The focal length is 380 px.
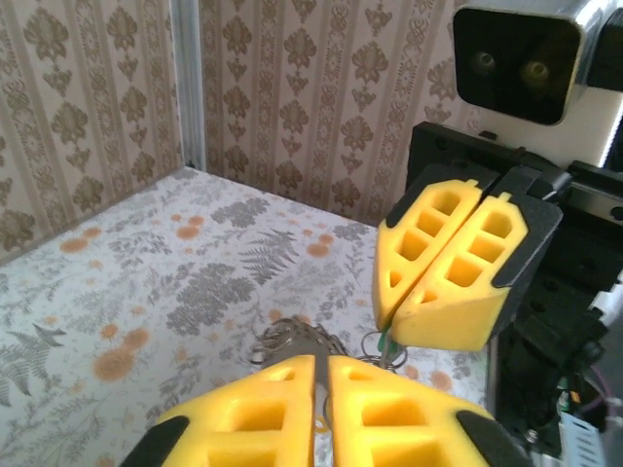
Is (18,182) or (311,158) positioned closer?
(18,182)

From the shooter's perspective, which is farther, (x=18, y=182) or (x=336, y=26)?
(x=336, y=26)

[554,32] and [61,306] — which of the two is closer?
[554,32]

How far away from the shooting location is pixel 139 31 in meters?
0.71

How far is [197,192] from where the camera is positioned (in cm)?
81.4

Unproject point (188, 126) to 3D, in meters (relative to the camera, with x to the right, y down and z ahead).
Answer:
(-0.301, -0.255, 0.900)

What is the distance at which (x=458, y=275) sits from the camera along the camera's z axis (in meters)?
0.14

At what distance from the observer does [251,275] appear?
0.62 metres

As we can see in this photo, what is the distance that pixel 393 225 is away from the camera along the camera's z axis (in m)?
0.15

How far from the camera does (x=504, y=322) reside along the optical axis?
148 mm

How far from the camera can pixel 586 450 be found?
1.432ft

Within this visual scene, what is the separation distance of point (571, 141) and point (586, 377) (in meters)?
0.52

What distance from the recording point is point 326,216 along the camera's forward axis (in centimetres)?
79.1

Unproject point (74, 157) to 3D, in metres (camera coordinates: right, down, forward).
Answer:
(-0.427, -0.137, 0.668)

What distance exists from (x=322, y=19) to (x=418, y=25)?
17.3 centimetres

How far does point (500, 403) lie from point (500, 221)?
0.42 metres

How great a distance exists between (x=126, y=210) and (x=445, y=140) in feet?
2.28

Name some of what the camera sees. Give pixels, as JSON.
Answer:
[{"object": "keys", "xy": [304, 342]}]
